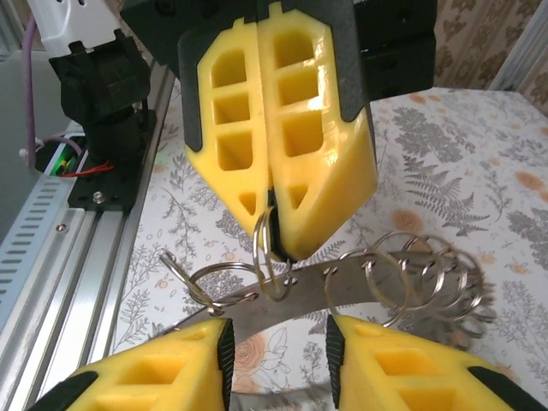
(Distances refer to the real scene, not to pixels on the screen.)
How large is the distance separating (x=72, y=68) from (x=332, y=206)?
34.1 cm

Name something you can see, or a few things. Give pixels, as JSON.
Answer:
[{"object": "flat metal strip", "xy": [349, 289]}]

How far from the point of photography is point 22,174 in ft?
1.340

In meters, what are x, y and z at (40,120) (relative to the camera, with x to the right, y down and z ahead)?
(-0.345, -0.124, 0.484)

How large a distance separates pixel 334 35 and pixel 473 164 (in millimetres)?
516

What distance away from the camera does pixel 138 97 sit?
14.60 inches

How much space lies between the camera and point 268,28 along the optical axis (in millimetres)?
90

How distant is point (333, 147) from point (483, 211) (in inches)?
17.60

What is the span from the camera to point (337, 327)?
8.1 cm

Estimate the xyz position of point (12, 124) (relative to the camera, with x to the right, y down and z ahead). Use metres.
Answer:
(-0.375, -0.115, 0.470)

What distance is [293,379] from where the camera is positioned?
281mm

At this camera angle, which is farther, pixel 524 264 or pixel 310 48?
pixel 524 264

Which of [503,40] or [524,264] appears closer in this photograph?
[524,264]

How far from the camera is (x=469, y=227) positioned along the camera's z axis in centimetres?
42.0

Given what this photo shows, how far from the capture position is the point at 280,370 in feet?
0.934

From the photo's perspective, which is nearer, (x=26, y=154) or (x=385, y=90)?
(x=385, y=90)

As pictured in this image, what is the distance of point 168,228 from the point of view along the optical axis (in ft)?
1.230

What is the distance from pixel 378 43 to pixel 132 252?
0.319 m
